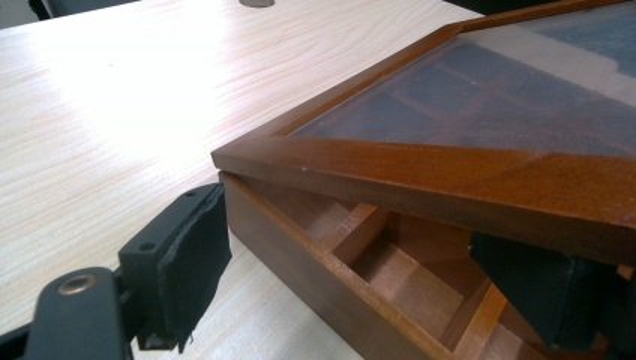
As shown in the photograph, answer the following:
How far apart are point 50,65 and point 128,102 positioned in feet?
0.337

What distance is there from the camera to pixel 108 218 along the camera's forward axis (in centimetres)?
20.0

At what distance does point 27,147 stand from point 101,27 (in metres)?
0.200

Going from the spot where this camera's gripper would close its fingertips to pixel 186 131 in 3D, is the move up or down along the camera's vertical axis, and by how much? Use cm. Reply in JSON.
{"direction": "up", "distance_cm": 4.7}

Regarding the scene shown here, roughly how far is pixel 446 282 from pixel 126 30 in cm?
40.7

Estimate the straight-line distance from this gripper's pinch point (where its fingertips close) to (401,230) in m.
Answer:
0.088

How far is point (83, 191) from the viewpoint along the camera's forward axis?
0.211 meters

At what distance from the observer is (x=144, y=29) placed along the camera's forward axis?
0.368 m

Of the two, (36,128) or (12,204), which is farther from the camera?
(36,128)

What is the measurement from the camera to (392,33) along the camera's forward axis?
1.372ft

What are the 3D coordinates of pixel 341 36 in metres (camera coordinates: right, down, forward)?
(0.028, -0.176, 0.398)

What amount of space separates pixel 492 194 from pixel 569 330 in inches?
1.12

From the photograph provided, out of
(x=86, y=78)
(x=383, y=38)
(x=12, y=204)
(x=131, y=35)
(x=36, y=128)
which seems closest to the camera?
(x=12, y=204)

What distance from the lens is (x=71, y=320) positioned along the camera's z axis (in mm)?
56

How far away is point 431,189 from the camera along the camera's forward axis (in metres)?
0.072

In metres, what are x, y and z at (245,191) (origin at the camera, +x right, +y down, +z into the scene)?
(-0.035, 0.005, 0.156)

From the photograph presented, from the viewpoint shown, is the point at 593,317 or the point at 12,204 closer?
the point at 593,317

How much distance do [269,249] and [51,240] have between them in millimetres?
130

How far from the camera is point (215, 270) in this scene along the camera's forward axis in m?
0.088

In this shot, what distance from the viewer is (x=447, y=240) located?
0.169m

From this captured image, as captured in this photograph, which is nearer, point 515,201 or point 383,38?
point 515,201

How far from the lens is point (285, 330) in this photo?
16.5 cm

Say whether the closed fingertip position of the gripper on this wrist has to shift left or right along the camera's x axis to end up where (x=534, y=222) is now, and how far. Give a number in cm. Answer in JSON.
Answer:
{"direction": "right", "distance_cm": 3.0}

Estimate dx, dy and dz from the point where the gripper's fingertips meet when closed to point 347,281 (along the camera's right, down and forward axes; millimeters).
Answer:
(2, 33, 16)

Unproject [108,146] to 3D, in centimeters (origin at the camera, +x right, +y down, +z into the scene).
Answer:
(-15.6, -2.5, 24.1)

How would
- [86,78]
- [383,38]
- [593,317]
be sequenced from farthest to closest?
[383,38], [86,78], [593,317]

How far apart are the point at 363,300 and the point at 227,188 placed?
8.7 cm
